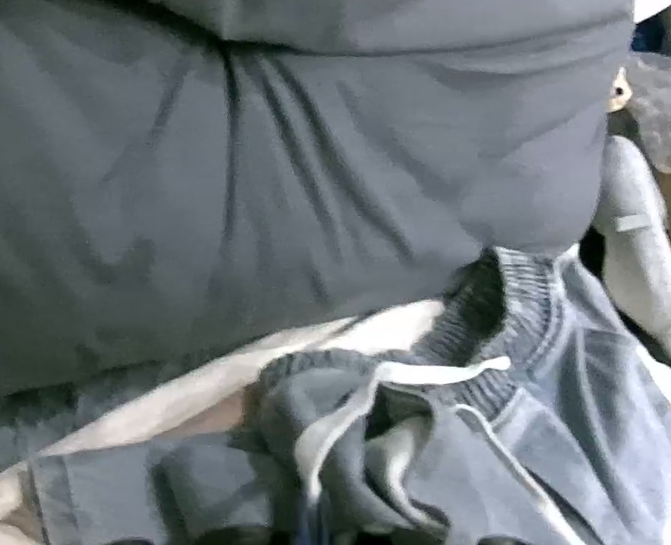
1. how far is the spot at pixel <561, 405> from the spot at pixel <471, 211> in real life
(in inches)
About 6.5 inches, straight-line.
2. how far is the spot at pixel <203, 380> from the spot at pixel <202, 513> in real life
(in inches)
About 4.1 inches, straight-line.
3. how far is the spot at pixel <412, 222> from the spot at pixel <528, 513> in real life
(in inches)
About 7.7 inches, straight-line.
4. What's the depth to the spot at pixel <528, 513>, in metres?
0.272 metres.
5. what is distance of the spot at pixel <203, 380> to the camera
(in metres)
Looks like 0.311 metres.
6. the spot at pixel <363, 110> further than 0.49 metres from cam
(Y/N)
N
